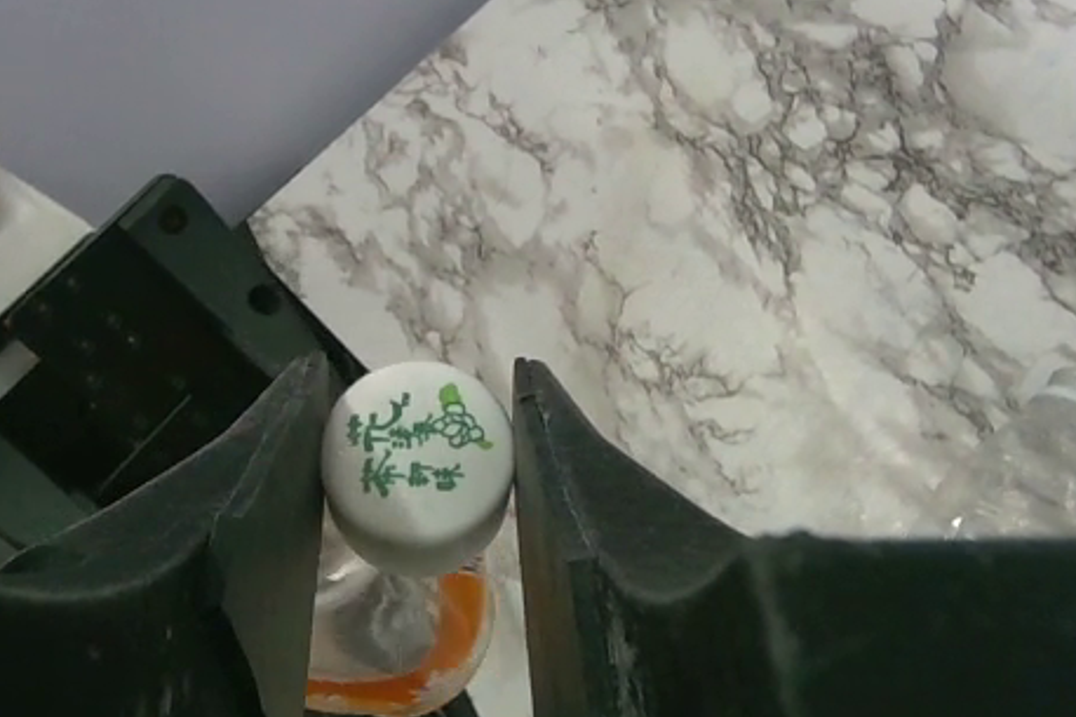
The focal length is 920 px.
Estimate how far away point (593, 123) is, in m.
0.650
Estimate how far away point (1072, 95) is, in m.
0.491
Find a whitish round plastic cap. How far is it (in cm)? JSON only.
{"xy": [419, 452], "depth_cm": 13.6}
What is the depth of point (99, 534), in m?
0.080
